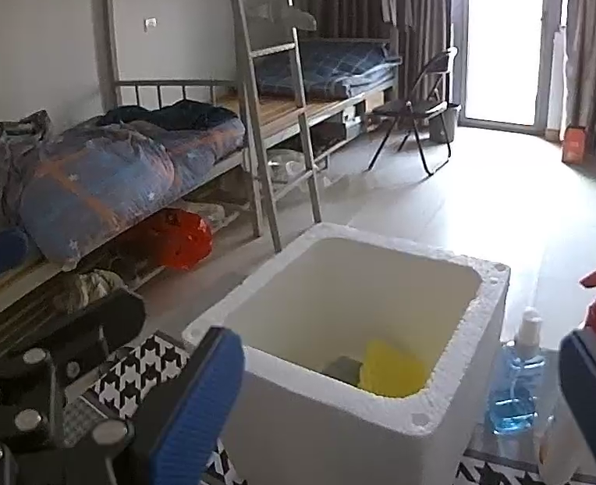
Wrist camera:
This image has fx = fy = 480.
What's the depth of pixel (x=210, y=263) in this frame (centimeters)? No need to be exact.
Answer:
Its depth is about 211 centimeters.
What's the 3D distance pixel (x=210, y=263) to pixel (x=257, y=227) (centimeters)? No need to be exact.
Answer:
I get 32 centimeters.
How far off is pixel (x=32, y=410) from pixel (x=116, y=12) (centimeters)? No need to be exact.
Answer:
~280 centimeters
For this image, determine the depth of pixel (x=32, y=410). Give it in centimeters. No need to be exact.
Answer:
About 10 centimeters.
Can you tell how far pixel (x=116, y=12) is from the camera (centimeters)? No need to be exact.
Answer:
Depth: 236 centimeters.
